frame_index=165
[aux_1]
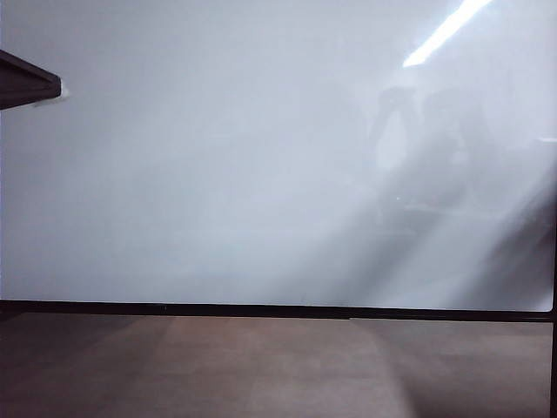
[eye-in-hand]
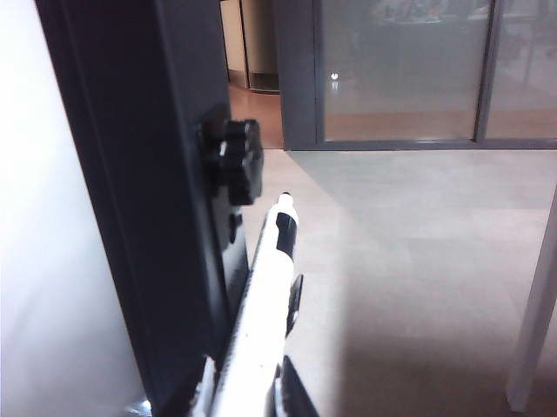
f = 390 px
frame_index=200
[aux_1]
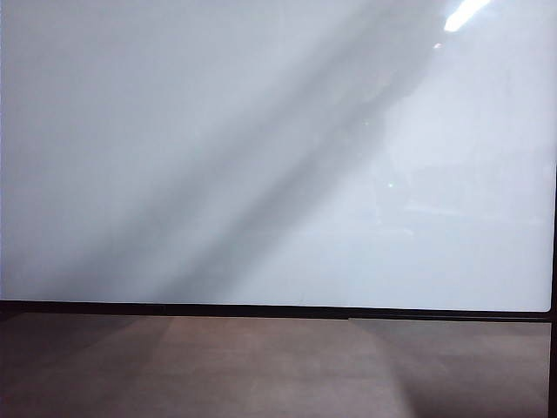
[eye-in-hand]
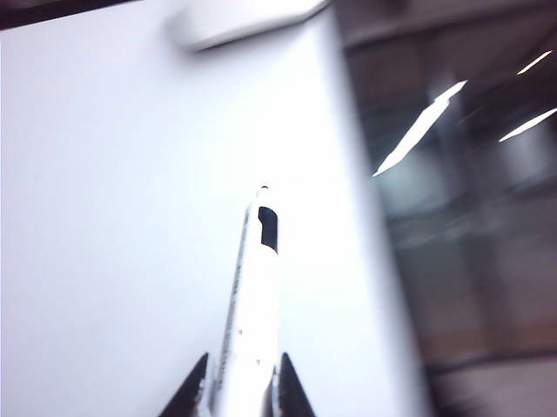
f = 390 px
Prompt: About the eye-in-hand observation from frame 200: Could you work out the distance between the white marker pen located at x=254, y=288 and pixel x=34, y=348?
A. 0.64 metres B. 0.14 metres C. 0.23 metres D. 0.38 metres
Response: D

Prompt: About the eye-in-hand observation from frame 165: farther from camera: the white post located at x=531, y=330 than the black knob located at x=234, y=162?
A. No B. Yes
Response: B

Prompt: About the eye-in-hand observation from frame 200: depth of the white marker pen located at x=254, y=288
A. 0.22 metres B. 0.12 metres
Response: B

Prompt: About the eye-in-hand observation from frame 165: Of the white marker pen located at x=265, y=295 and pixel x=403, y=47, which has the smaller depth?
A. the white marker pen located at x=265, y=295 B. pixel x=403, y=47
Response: A

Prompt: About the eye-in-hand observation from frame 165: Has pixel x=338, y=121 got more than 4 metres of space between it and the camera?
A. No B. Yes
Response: A

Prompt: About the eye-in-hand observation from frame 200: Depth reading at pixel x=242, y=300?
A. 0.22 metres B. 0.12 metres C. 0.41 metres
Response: B

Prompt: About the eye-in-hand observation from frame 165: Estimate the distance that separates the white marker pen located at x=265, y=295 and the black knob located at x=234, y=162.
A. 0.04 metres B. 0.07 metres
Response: A

